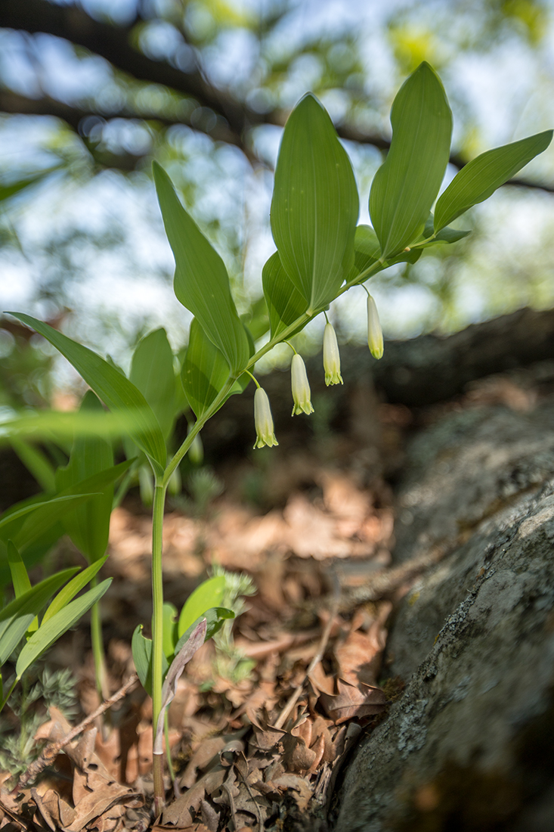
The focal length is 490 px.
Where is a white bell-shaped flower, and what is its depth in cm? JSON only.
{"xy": [300, 387], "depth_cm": 18.8}
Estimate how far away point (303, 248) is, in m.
0.170
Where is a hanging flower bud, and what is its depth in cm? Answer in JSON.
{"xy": [331, 357], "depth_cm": 18.7}
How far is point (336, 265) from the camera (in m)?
0.172
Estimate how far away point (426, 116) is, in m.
0.163
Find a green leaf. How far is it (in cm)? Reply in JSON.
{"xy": [314, 205], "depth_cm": 16.4}
